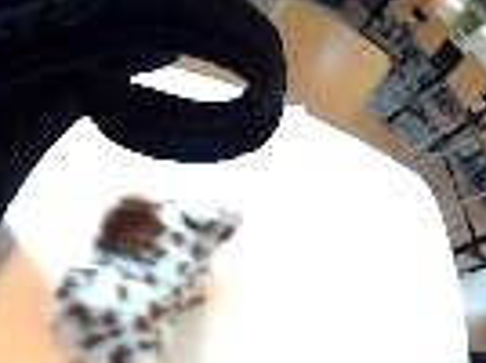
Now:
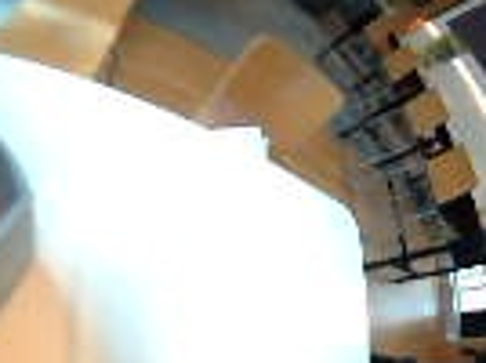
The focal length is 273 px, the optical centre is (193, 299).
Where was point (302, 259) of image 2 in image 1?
[390, 228]
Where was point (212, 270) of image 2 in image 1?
[277, 242]
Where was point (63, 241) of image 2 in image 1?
[66, 213]
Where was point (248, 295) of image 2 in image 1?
[331, 275]
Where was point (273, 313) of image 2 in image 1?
[367, 299]
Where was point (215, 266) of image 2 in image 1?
[282, 237]
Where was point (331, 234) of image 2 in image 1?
[414, 200]
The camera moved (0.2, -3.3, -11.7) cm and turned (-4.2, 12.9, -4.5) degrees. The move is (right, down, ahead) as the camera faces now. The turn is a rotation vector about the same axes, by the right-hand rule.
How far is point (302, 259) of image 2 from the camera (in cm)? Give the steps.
Same point in image 1: (390, 228)
Lens distortion: too large to triangulate
Depth ~ 50.4 cm
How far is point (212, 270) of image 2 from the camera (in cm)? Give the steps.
Same point in image 1: (277, 242)
Lens distortion: small
Without the rotation = (277, 242) rotated by (4.2, -12.9, 4.5) degrees = (219, 228)
Disparity in y = 228 - 270 = -42 px
Pixels from centre = 228 - 299 = -71 px
Depth = (focal length * move down - pixels from centre * move ahead) / disparity = (273 * (-3.3) - (-71) * (-11.7)) / (-42) = (-900.9 - 830.7) / (-42) = -1731.6 / (-42) = 41.2 cm
